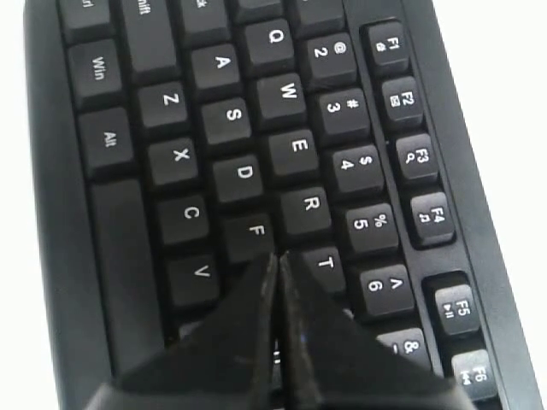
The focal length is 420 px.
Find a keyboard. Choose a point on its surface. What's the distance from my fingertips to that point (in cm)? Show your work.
Where the fingertips would meet: pixel (278, 306), depth ≈ 12.0 cm
Keyboard: pixel (211, 134), depth ≈ 13.4 cm
Forward = object depth - fingertip depth = 13.4 - 12.0 = 1.4 cm
Right of the fingertips ≈ -2.1 cm
Down from the fingertips ≈ -5.1 cm
Distance = √(forward² + right² + down²) = √(1.4² + (-2.1)² + (-5.1)²) = 5.7 cm
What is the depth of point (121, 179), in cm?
13.4
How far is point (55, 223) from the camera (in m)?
0.135
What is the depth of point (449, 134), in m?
0.136
